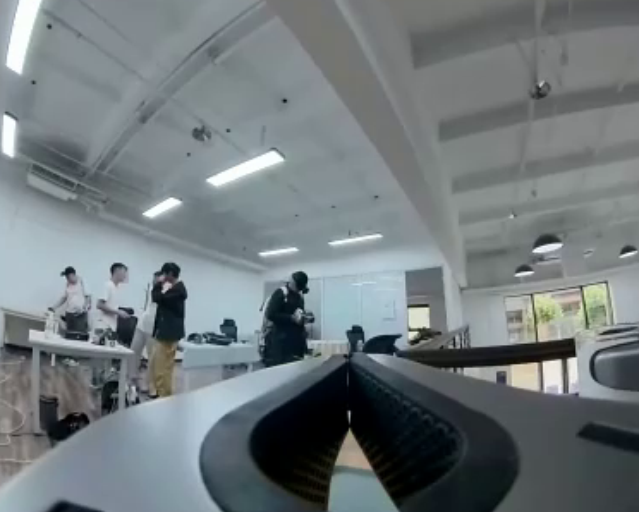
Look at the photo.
How far away does the surface at (325, 90) sit from the point where this was shot, in centimeters? Answer in a sentence.

That's 277 centimetres.

Who is nearer to the camera, the surface at (450, 26) or the surface at (571, 109)? Answer in a sentence.

The surface at (450, 26) is nearer the lens.

How far from the camera would you say the surface at (323, 342) is, in centimeters? Answer in a sentence.

That's 632 centimetres.

Depth to the surface at (337, 131), please. In centimeters, please. Answer in a sentence.

Its depth is about 349 centimetres.

From where this photo was taken, how far away is the surface at (253, 148), in centimeters? Tell me briefly.

Maybe 395 centimetres.

